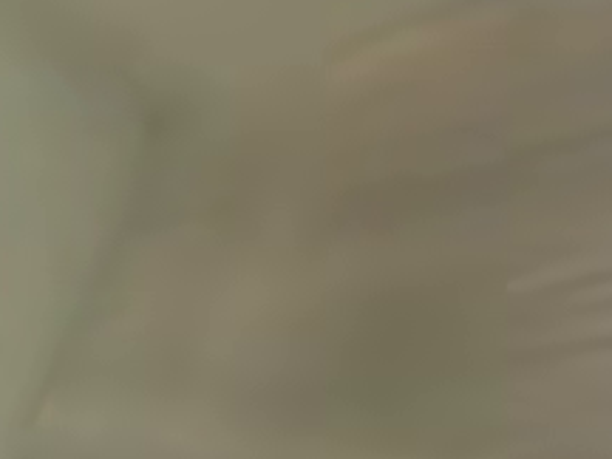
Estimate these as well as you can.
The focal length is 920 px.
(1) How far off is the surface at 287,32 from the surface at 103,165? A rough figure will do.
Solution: 15 in
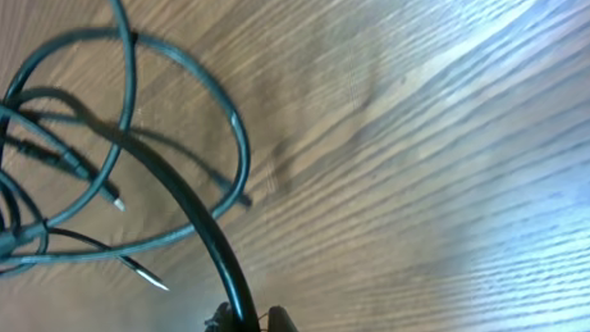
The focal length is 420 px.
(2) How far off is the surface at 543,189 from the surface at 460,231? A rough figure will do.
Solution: 2 in
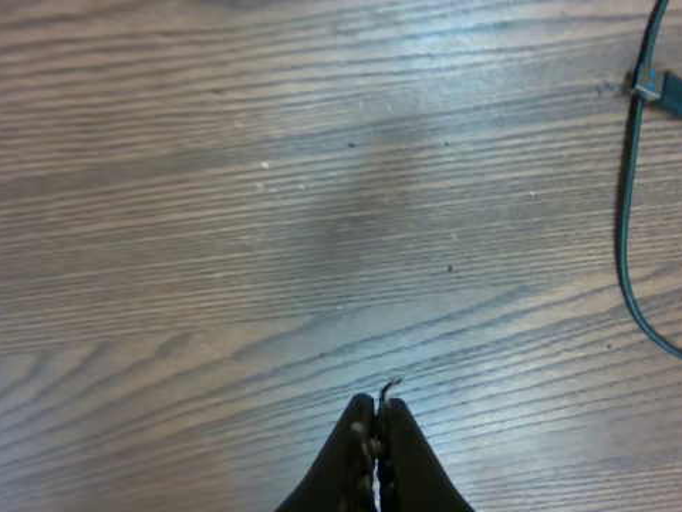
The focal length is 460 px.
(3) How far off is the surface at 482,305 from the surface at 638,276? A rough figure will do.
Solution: 3 in
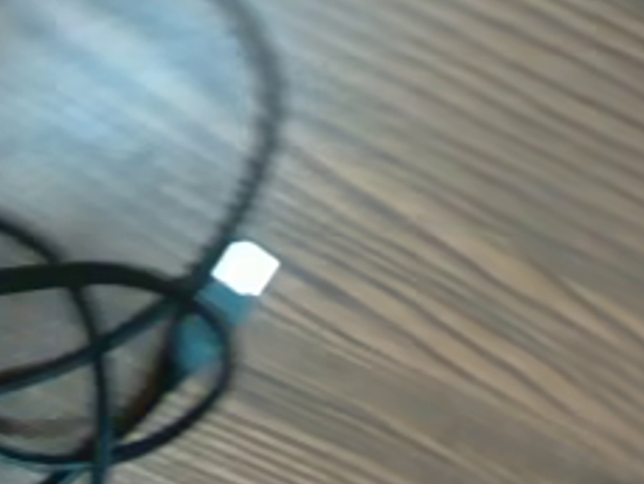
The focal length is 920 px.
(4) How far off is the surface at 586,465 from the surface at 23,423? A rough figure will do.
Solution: 8 in
